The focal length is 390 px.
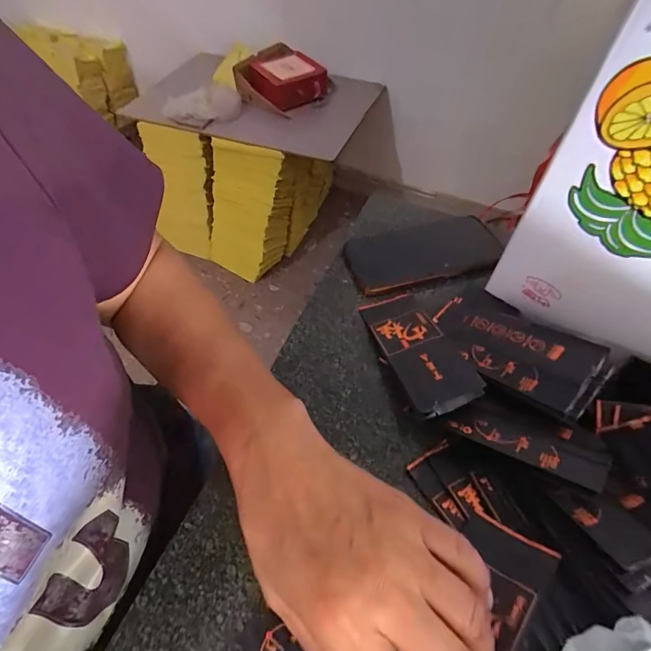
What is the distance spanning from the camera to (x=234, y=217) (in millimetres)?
1335

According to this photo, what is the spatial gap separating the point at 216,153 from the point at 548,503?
128.2cm

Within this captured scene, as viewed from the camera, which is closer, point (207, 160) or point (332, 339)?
point (332, 339)

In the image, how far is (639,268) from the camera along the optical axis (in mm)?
270

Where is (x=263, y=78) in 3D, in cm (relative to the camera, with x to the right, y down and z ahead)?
(-20.4, -80.8, 128.1)

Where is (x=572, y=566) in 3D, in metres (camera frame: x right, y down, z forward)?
(0.139, 0.136, 0.221)

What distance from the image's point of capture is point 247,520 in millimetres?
200

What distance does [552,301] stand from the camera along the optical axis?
13.15 inches

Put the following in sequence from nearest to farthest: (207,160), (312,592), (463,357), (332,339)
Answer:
1. (312,592)
2. (463,357)
3. (332,339)
4. (207,160)

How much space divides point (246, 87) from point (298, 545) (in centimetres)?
144.9

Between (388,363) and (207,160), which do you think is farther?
(207,160)

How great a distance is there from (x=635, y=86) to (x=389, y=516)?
268 millimetres

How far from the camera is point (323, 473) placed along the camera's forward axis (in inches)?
8.06

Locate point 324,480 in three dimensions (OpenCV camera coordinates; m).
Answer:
(0.000, 0.080, 0.201)

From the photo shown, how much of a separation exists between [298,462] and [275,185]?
113.4 centimetres

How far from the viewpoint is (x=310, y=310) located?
374mm

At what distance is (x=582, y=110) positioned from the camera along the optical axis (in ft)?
0.78

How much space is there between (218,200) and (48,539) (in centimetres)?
129.6

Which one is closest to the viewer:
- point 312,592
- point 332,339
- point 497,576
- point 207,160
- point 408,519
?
point 312,592

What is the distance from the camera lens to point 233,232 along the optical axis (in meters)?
1.37

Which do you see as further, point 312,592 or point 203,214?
point 203,214

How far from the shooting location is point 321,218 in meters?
1.63

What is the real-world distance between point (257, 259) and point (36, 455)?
4.055 ft
